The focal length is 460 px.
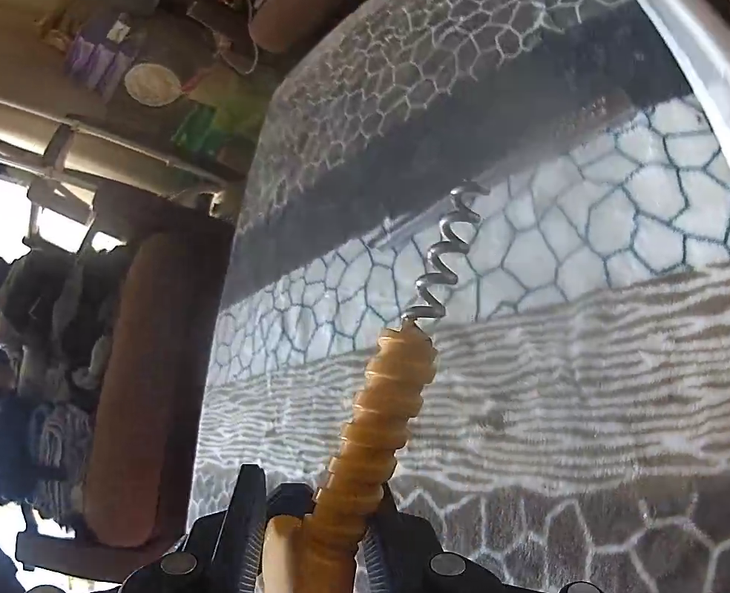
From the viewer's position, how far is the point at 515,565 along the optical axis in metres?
0.169

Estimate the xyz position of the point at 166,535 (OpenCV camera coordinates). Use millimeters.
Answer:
(-396, 480, 769)

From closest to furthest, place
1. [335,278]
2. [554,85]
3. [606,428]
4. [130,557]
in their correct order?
[606,428]
[554,85]
[335,278]
[130,557]

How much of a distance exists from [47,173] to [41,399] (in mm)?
594

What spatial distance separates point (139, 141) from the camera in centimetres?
123.7

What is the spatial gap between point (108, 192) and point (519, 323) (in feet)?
3.216

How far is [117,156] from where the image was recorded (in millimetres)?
1561

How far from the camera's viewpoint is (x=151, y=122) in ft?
5.627

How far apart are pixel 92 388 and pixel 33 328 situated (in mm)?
247

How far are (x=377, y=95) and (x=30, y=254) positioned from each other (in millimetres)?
1023

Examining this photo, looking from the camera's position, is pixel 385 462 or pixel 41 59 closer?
pixel 385 462

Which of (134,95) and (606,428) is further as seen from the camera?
(134,95)

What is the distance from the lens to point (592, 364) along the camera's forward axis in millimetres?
182

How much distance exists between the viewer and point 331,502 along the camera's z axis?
98 mm

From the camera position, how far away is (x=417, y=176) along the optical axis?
1.050ft

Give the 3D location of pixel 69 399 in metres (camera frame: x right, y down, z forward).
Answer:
(-0.668, 0.221, 0.860)

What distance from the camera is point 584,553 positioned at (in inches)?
5.90

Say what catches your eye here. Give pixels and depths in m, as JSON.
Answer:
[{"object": "ribbed wooden shaft", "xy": [377, 428], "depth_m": 0.101}]
